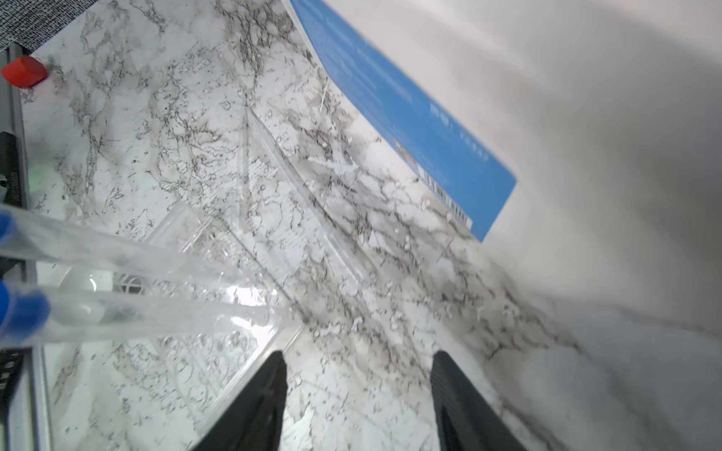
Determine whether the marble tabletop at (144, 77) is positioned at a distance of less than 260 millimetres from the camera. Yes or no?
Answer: No.
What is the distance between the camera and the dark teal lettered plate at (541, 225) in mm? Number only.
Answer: Not in this picture.
